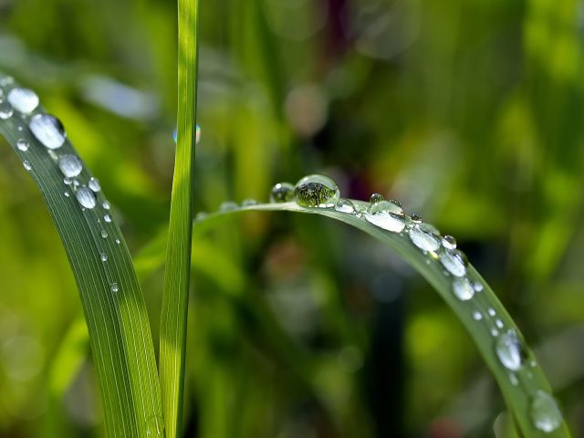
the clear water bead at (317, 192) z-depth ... 7.9 cm
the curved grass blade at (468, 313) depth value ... 7.2 cm
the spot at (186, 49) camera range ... 7.1 cm
